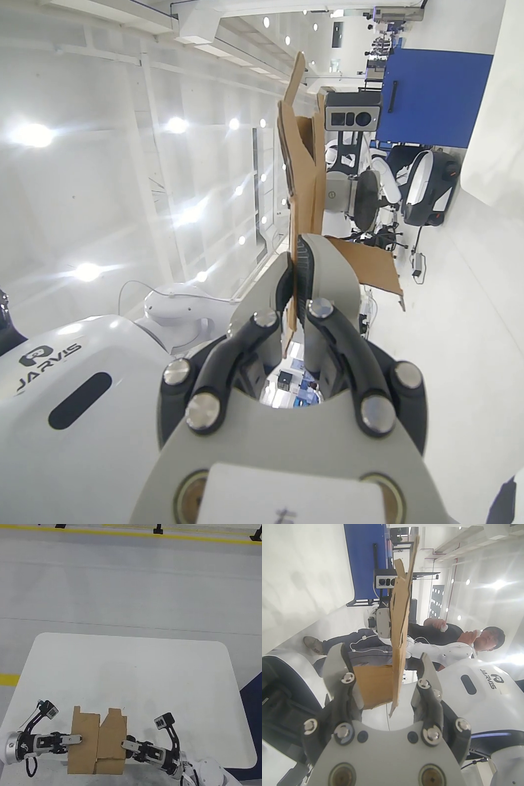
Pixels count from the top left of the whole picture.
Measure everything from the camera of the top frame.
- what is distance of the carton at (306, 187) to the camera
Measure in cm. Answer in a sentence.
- The carton at (306, 187) lies at roughly 12.9cm from the camera.
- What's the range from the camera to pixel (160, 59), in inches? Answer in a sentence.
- The range from the camera to pixel (160, 59) is 151.7in.
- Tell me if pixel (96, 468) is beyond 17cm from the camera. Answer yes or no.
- yes
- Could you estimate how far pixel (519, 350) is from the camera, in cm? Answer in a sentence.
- From where the picture was taken, pixel (519, 350) is about 94.2cm away.
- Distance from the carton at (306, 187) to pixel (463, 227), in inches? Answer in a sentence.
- The direct distance between pixel (463, 227) and the carton at (306, 187) works out to 83.1in.
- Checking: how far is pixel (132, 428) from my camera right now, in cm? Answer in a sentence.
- Pixel (132, 428) lies at roughly 27.7cm from the camera.
